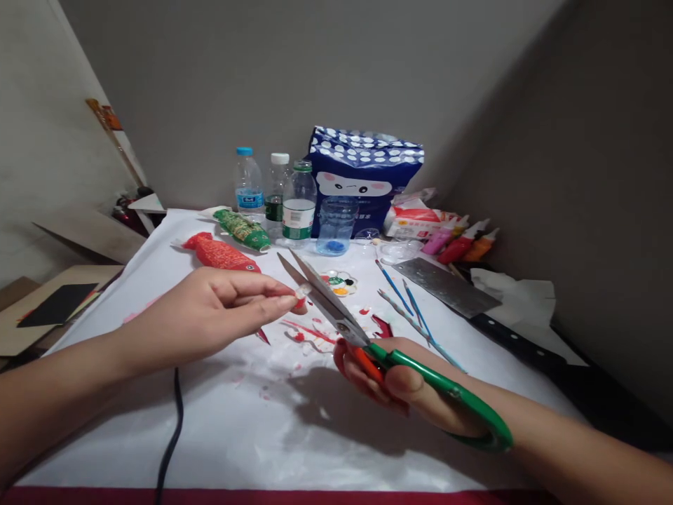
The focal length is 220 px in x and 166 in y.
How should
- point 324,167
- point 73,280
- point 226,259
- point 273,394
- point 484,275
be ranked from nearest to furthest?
point 273,394, point 226,259, point 324,167, point 484,275, point 73,280

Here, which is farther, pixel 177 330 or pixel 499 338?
pixel 499 338

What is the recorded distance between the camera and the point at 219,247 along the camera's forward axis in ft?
1.161

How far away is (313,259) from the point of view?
1.521 feet

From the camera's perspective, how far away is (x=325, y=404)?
233mm

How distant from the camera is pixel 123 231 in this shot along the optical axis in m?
1.468

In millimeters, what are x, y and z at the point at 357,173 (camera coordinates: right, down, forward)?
(34, -188, 408)

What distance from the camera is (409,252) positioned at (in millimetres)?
544

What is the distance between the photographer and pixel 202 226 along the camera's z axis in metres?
0.506

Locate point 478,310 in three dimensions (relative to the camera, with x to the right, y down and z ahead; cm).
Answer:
(22.5, 12.6, 40.3)

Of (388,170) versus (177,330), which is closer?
(177,330)

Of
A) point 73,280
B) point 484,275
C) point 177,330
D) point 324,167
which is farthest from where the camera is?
point 73,280

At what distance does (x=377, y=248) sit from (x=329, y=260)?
137 mm

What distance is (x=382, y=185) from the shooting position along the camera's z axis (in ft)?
1.463

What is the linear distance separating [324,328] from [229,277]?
22.5 cm

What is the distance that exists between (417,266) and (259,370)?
1.253ft

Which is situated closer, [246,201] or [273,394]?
[273,394]

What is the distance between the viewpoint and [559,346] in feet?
1.172

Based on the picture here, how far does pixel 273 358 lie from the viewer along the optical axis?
265mm

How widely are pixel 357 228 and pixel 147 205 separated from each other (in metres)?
1.726

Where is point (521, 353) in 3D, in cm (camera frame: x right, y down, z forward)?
(23.9, 17.9, 33.7)

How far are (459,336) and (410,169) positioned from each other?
36.9 cm

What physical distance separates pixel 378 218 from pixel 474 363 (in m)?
0.379
